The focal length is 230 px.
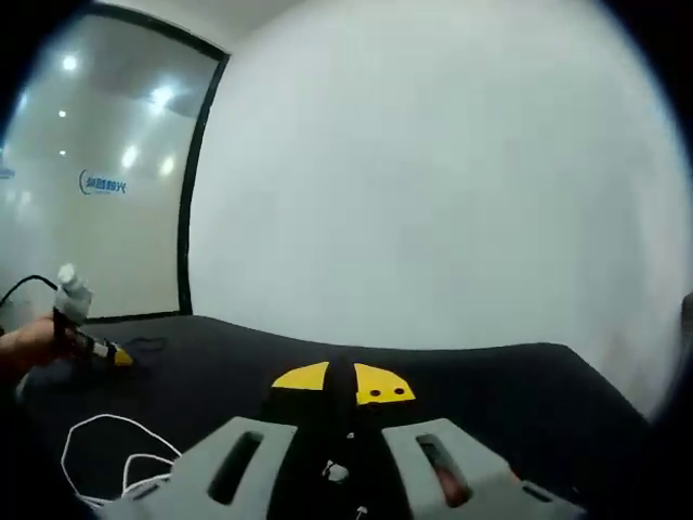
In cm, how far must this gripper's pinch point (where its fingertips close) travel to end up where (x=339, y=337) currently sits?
37.3

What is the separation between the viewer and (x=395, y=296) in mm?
434

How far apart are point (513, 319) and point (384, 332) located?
0.262 meters

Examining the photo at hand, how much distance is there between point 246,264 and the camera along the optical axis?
616 mm

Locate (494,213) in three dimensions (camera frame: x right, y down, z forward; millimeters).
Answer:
(280, -87, 358)

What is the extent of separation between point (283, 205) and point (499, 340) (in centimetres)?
58.8

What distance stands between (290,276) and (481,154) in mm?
515

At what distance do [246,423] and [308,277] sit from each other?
471mm

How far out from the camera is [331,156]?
1.678 feet

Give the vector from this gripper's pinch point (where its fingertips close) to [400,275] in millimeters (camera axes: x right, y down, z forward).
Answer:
(93, -25, 305)

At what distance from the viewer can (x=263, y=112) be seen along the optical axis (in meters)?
0.639

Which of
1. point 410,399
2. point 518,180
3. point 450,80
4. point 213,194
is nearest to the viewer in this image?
point 410,399

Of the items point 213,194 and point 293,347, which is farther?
point 213,194

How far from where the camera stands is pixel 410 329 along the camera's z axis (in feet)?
1.368

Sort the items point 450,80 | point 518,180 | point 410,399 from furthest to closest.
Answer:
1. point 450,80
2. point 518,180
3. point 410,399

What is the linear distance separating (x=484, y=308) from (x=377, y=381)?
14.57 inches

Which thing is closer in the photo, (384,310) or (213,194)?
(384,310)

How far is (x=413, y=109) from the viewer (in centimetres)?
43.0

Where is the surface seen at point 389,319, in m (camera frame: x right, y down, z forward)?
(0.086, 0.118, 0.437)

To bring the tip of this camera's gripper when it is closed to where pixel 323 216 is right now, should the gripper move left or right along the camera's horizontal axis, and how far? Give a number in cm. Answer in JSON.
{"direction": "left", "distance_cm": 6.4}

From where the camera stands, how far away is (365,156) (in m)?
0.474

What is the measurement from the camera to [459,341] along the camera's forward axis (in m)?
0.375

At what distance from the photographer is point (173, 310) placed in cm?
76.8

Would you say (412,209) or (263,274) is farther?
(263,274)

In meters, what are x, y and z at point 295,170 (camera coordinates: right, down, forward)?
(-0.134, -0.234, 0.555)

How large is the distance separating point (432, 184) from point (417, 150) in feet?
0.285

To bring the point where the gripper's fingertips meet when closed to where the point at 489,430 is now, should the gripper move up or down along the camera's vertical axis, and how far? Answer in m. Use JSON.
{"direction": "down", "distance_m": 0.111}
